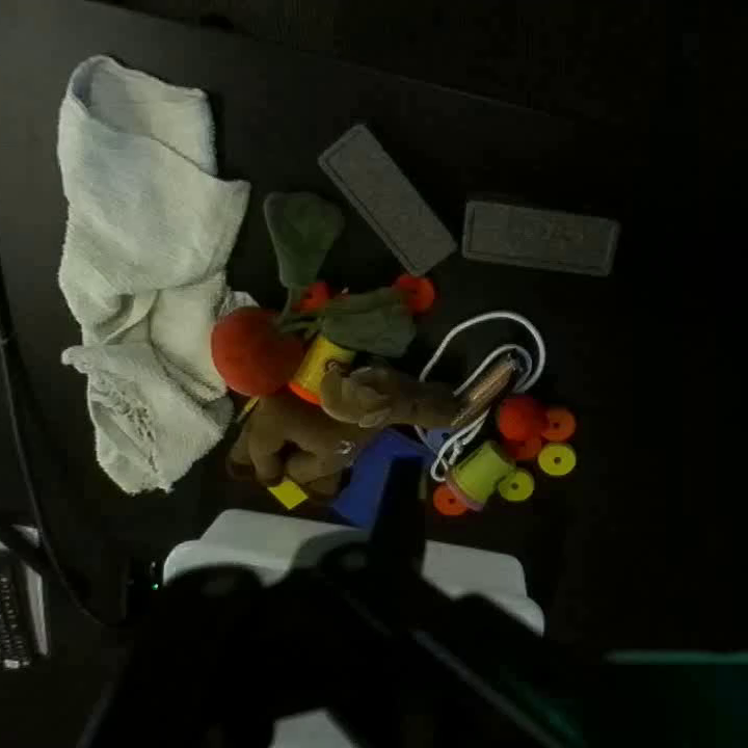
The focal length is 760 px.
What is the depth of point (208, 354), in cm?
70.5
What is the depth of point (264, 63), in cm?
59.3
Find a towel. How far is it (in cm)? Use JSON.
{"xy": [153, 209], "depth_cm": 63.0}
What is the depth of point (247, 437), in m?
0.718
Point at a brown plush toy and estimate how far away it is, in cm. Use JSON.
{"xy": [374, 398], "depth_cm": 63.0}
